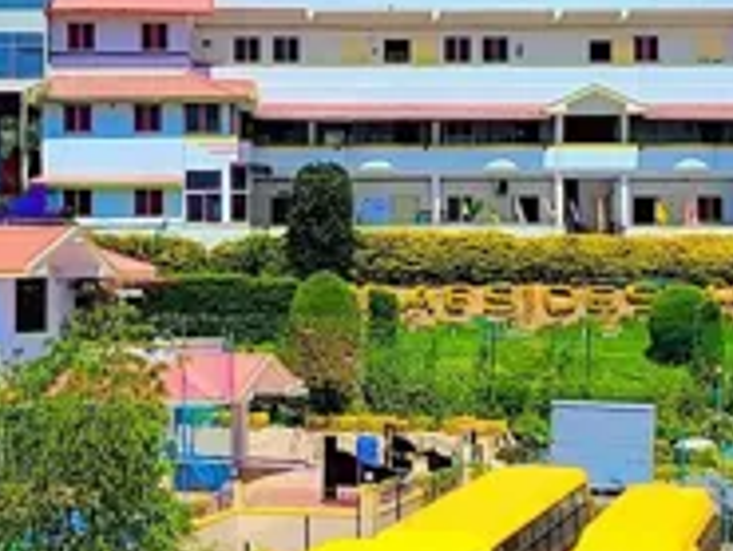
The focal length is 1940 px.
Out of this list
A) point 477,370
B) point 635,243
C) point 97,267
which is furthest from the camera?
point 635,243

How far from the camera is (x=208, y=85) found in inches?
2245

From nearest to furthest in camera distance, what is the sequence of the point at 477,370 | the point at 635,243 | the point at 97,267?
the point at 97,267
the point at 477,370
the point at 635,243

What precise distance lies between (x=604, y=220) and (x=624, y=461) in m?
24.4

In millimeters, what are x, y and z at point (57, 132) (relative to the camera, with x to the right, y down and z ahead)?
(-9058, -4175, 56685)

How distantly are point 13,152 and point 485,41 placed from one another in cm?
1513

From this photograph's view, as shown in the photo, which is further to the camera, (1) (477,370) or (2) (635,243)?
(2) (635,243)

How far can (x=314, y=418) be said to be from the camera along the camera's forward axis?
140 ft

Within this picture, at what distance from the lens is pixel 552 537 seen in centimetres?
2606

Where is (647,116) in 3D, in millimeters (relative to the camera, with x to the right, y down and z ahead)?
(8501, -4783, 58931)

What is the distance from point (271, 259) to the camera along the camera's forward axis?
52910 mm

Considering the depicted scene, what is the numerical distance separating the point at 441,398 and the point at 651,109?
19750mm

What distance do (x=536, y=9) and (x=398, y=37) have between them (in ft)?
14.5

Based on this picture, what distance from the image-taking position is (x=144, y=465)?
22992mm

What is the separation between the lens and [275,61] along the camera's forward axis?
60.9m

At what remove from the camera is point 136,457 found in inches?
900

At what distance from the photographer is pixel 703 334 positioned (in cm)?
4422

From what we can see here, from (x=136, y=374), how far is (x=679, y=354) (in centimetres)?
2219

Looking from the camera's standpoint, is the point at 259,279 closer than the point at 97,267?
No

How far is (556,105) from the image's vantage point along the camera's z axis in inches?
2303

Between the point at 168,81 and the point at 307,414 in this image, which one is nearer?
the point at 307,414

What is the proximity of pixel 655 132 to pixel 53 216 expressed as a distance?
2429 cm

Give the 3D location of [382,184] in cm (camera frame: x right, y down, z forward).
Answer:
(49, -282, 6028)
